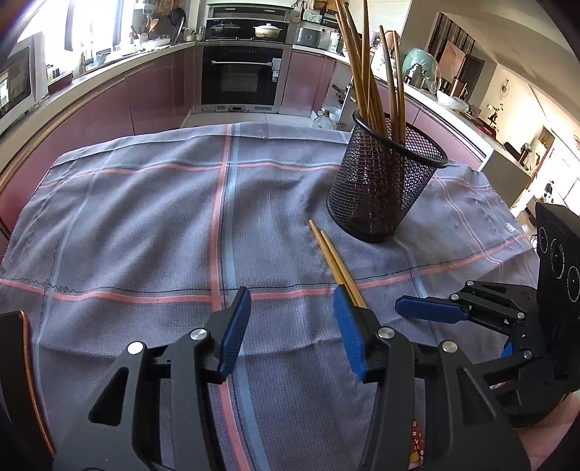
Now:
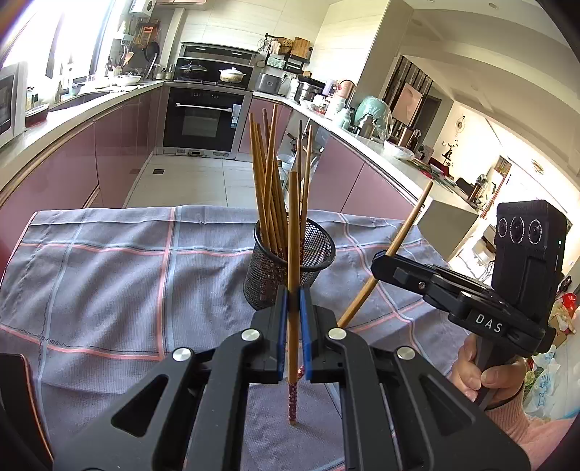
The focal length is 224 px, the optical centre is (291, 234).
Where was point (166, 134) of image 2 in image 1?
[204, 93]
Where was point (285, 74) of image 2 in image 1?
[323, 29]
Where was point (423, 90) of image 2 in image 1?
[466, 49]
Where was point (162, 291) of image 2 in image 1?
[218, 207]
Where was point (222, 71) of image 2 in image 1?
[256, 28]
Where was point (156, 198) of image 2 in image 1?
hidden
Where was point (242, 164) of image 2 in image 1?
[286, 117]
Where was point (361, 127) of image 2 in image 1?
[411, 76]
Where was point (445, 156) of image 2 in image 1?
[490, 119]
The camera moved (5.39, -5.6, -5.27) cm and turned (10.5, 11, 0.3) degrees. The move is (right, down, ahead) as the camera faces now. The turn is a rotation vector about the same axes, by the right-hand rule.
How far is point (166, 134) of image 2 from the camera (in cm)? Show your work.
In image 1: (204, 93)
Lens distortion: too large to triangulate
Depth ≈ 181.5 cm
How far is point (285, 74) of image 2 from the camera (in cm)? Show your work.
In image 1: (323, 29)
Lens distortion: too large to triangulate
Depth ≈ 217.0 cm
